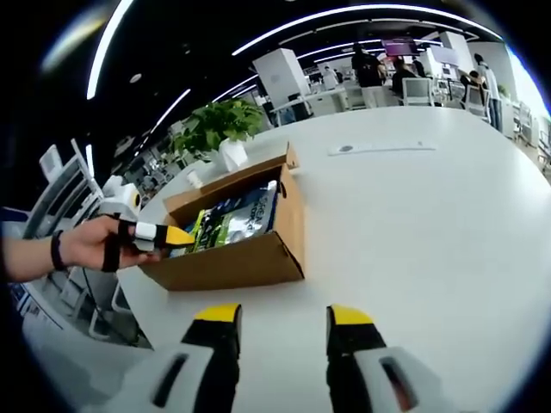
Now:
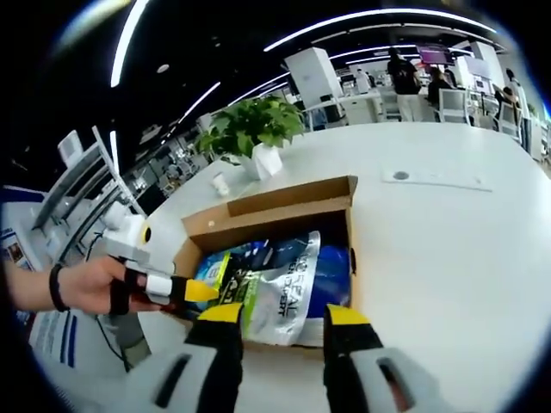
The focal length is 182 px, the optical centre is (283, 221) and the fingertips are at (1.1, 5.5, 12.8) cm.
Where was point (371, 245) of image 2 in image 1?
[315, 207]
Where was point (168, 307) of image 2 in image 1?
[153, 258]
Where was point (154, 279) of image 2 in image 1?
[142, 224]
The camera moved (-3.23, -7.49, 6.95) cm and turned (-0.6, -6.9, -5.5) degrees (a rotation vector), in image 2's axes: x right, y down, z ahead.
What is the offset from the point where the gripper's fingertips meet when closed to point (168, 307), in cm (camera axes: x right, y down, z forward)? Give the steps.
In image 1: (153, 258)
Lens distortion: too large to triangulate
Estimated depth ≈ 19.1 cm
Right of the camera ≈ -15.7 cm
Down from the camera ≈ 11.8 cm
From the fingertips = (right, down, depth) − fingertips = (-15.7, 11.8, 19.1) − (1.1, 5.5, 12.8) = (-16.8, 6.3, 6.3) cm
Between the fingers? no
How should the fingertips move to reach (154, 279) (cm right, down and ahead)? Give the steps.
In image 1: (142, 224)
Lens distortion: too large to triangulate
Estimated depth ≈ 16.6 cm
Right of the camera ≈ -15.1 cm
Down from the camera ≈ 6.8 cm
From the fingertips = (right, down, depth) − fingertips = (-15.1, 6.8, 16.6) − (1.1, 5.5, 12.8) = (-16.2, 1.3, 3.8) cm
Between the fingers? no
